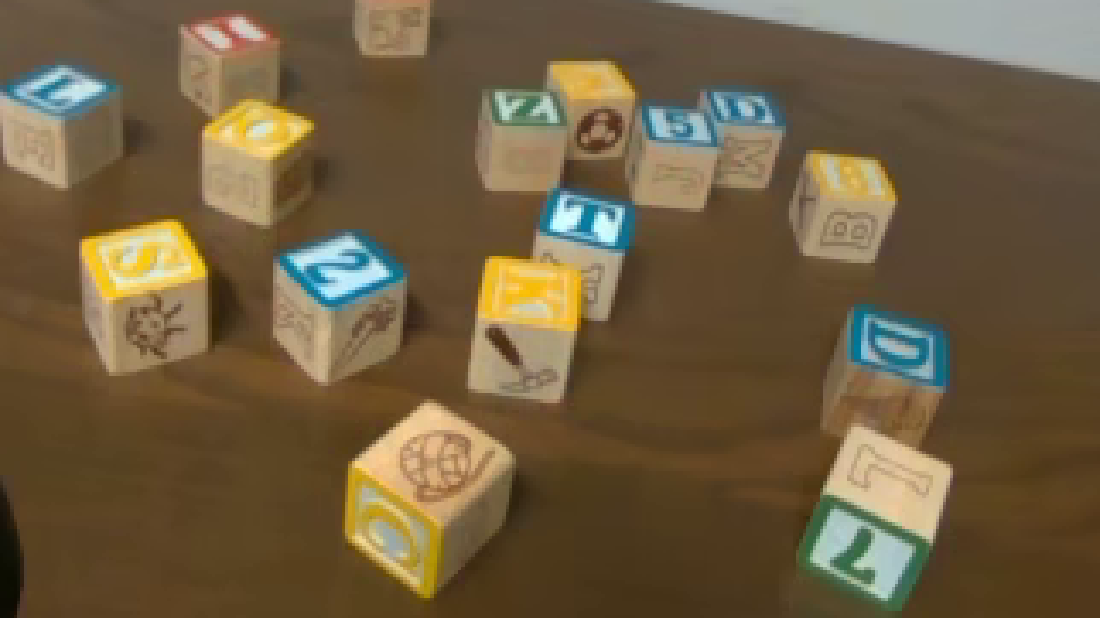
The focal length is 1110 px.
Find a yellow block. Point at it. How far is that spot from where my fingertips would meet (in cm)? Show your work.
Where the fingertips would meet: at (561, 563), depth ≈ 9.5 cm
Yellow block: at (145, 257), depth ≈ 32.3 cm
Forward = object depth − fingertip depth = 32.3 − 9.5 = 22.8 cm
Right of the fingertips ≈ -12.2 cm
Down from the fingertips ≈ -0.5 cm
Total distance = √(forward² + right² + down²) = √(22.8² + (-12.2)² + (-0.5)²) = 25.9 cm
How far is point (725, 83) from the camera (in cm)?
55.3
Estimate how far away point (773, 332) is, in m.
0.39
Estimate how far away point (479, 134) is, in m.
0.44
